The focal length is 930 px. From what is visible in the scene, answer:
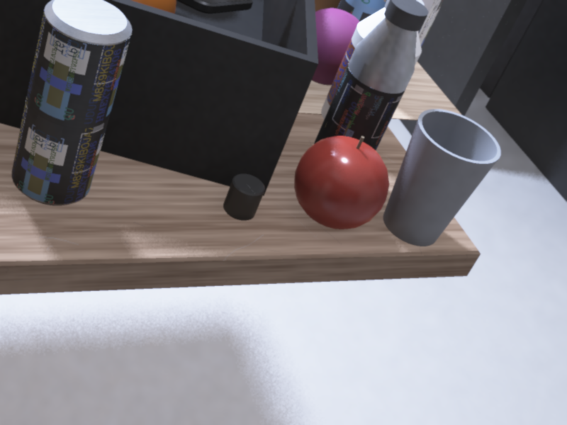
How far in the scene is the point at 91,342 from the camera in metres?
1.588

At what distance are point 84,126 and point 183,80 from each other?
9.4 cm

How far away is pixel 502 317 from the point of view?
2.034m

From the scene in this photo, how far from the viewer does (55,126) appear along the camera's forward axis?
0.576 meters

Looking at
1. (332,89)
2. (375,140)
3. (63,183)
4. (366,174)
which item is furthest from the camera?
(332,89)

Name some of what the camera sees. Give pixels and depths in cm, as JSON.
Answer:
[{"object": "can", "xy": [69, 99], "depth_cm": 56.4}, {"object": "cup", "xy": [438, 175], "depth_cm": 67.8}]

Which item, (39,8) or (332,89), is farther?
(332,89)

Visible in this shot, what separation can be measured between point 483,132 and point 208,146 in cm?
21.1

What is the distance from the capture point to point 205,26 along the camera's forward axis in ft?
2.052

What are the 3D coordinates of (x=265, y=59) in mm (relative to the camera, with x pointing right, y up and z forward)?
(-12, 105, 637)

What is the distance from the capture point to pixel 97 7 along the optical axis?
0.568 m

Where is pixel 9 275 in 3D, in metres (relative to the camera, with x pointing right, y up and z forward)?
(-0.169, -0.039, 0.573)

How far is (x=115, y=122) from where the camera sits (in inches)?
26.29

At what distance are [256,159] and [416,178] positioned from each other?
0.394ft

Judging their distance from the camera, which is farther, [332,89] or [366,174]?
[332,89]

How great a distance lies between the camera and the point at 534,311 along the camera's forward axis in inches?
82.38

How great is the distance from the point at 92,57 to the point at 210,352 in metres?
1.167

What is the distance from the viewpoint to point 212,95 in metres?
0.654
